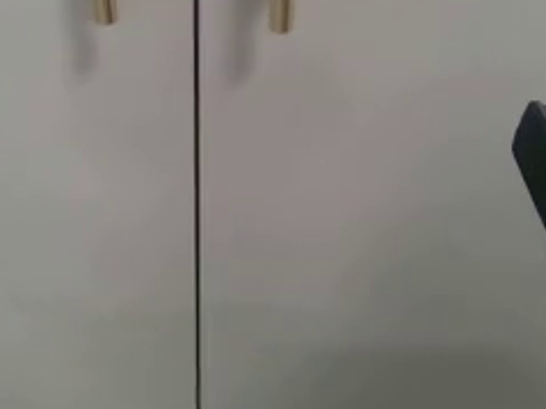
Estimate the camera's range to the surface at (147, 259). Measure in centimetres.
Its depth is about 49.4 centimetres.

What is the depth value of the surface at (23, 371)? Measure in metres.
The surface at (23, 371) sits about 0.591 metres away.

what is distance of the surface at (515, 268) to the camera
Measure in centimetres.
Somewhere near 50.2 centimetres.

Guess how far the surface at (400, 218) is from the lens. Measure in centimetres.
It's roughly 46.7 centimetres from the lens.

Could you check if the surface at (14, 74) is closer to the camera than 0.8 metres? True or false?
True.

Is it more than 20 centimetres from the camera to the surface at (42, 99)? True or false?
True.

